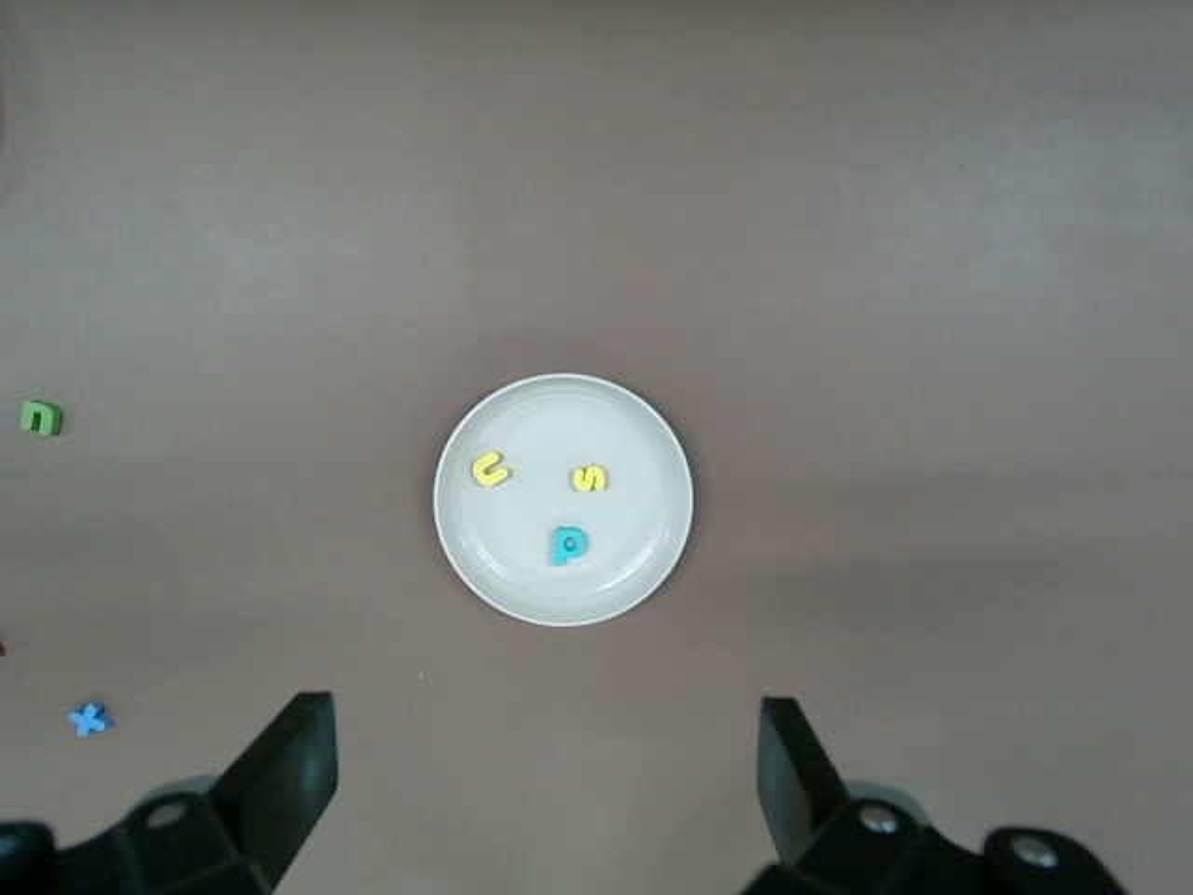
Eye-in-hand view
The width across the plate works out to 19.7 centimeters.
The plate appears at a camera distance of 56.7 centimeters.
